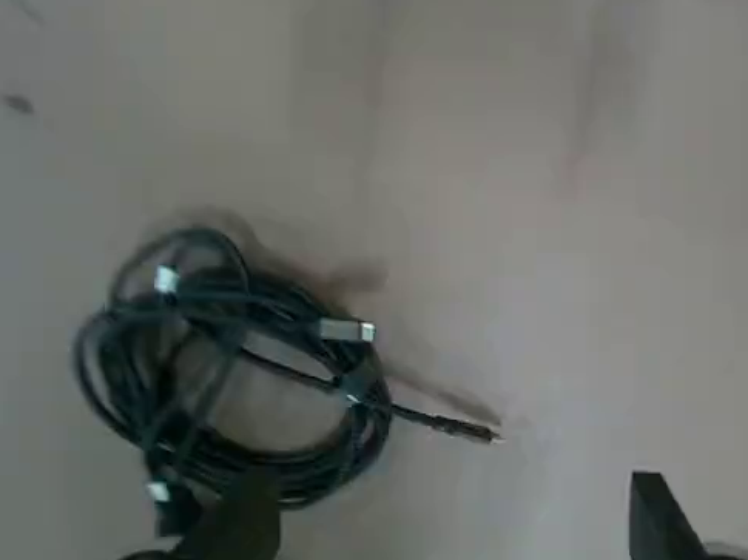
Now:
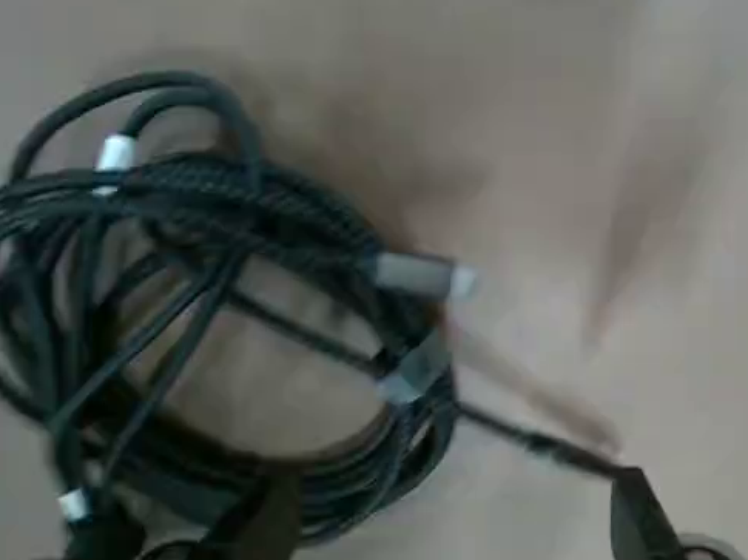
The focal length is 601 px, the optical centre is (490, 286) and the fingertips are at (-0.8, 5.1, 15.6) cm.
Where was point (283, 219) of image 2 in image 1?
[265, 302]
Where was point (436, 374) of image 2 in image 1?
[366, 387]
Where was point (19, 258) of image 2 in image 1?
[118, 345]
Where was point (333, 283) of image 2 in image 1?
[299, 338]
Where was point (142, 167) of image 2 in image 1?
[179, 280]
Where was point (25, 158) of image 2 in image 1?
[115, 289]
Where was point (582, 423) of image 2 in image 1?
[473, 408]
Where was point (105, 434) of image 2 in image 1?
[172, 446]
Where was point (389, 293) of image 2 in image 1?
[331, 341]
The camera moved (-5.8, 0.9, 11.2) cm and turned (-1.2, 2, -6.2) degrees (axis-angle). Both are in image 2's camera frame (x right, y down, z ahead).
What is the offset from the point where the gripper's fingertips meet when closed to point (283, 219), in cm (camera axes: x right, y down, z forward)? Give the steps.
Match in image 1: (265, 302)
Lens distortion: small
Corrected for the turn = (265, 302) rotated by (1.2, -2, 6.2) degrees = (241, 264)
Parallax in y = 264 - 219 = 45 px
Pixels from centre = 264 - 286 = -22 px
Depth = (focal length · move down - pixels from centre · move ahead) / parallax = (601 · 0.9 - (-22) · 11.2) / 45 = (540.9 - (-246.4)) / 45 = 787.3 / 45 = 17.5 cm
Right of the camera = (x - centre x) · depth / focal length = (283 - 490) · 17.5 / 601 = -6.0 cm
Down from the camera = (y - centre y) · depth / focal length = (219 - 286) · 17.5 / 601 = -2.0 cm
From the fingertips = (right, down, depth) - fingertips = (-6.0, -2.0, 17.5) - (-0.8, 5.1, 15.6) = (-5.2, -7.1, 1.9) cm
Between the fingers? no
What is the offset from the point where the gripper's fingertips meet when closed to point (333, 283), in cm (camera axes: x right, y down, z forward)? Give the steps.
Match in image 1: (299, 338)
Lens distortion: small
Corrected for the turn = (299, 338) rotated by (1.2, -2, 6.2) degrees = (272, 304)
Parallax in x = 272 - 333 = -61 px
Pixels from centre = 272 - 490 = -218 px
Depth = (focal length · move right - pixels from centre · move ahead) / parallax = (601 · (-5.8) - (-218) · 11.2) / (-61) = (-3485.8 - (-2441.6)) / (-61) = -1044.2 / (-61) = 17.1 cm
Right of the camera = (x - centre x) · depth / focal length = (333 - 490) · 17.1 / 601 = -4.5 cm
Down from the camera = (y - centre y) · depth / focal length = (283 - 286) · 17.1 / 601 = -0.1 cm
From the fingertips = (right, down, depth) - fingertips = (-4.5, -0.1, 17.1) - (-0.8, 5.1, 15.6) = (-3.7, -5.2, 1.5) cm
Between the fingers? no
